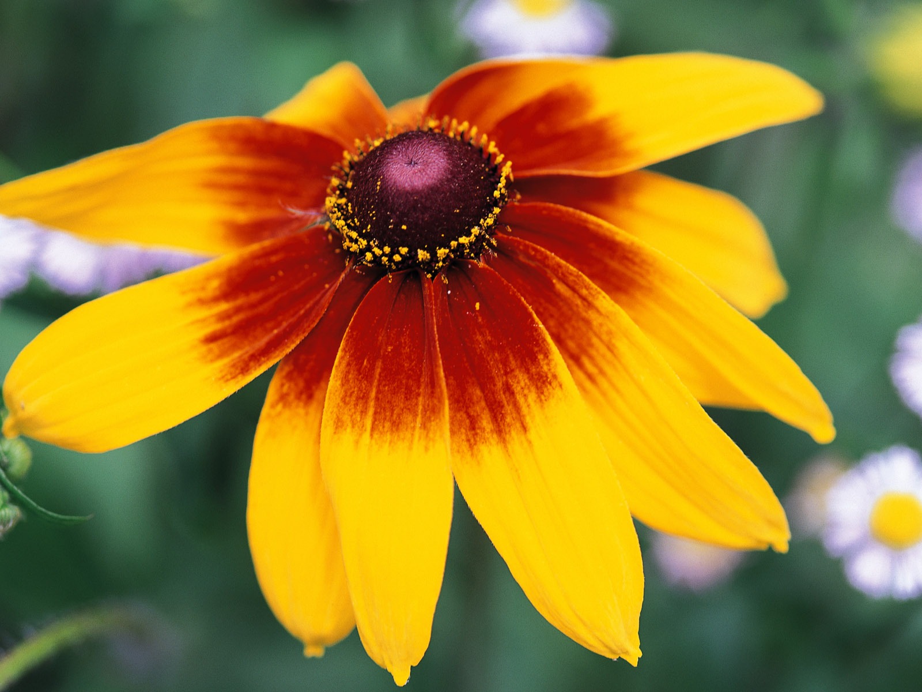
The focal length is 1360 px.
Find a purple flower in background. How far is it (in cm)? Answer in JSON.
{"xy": [694, 562], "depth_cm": 20.8}
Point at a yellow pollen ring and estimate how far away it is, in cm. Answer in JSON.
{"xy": [410, 254], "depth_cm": 14.4}
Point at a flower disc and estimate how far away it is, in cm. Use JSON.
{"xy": [419, 199], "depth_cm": 14.2}
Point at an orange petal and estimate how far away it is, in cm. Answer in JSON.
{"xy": [537, 465], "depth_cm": 13.5}
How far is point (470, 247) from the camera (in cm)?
14.6
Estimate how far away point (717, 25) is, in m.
0.232
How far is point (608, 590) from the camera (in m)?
0.131
